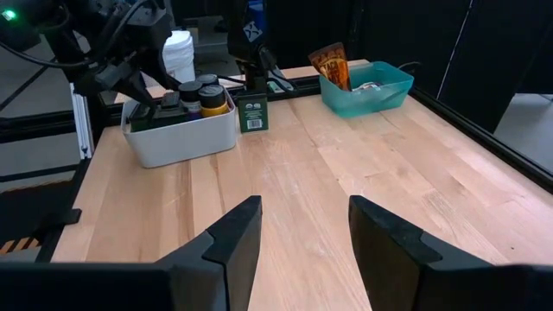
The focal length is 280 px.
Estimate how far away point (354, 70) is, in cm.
68.7
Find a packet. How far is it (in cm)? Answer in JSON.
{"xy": [329, 60], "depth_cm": 61.8}
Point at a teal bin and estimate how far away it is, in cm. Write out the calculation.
Location: (358, 103)
Edge pixels: (322, 98), (413, 78)
Size in pixels = √((413 − 322)² + (98 − 78)²) = 93 px
Physical size ≈ 20.4 cm
Distance = focal length × physical size / size in pixels = 280 × 20.4 / 93 = 61.4 cm
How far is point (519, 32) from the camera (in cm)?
138.3
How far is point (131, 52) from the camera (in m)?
0.387
